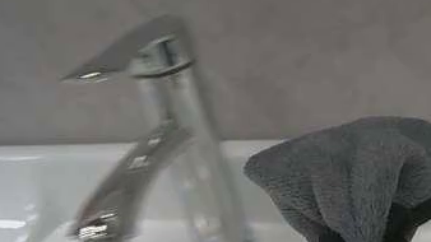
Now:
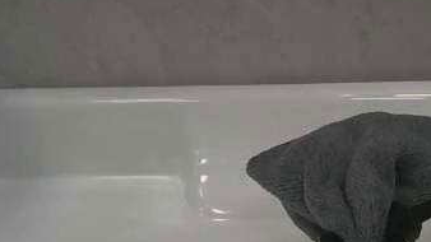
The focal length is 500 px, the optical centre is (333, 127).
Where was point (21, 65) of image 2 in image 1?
[297, 119]
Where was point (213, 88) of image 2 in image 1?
out of view
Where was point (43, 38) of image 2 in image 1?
[322, 94]
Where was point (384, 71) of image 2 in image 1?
out of view
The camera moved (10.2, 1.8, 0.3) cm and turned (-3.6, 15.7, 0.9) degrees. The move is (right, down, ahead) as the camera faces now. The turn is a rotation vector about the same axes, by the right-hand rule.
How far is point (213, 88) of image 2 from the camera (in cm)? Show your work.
Same point in image 1: out of view, so can't triangulate
Depth by eye ≈ 39.1 cm
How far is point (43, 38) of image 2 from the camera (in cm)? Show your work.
Same point in image 1: (322, 94)
Lens distortion: small
Corrected for the turn = (322, 94) rotated by (3.6, -15.7, -0.9) degrees = (179, 61)
Shift in x = 179 - 43 = 136 px
Pixels from centre = 179 - 333 = -154 px
Depth = (focal length × move right - pixels from centre × move ahead) / shift = (500 × 10.2 - (-154) × 0.3) / 136 = (5100 - (-46.2)) / 136 = 5146.2 / 136 = 37.8 cm
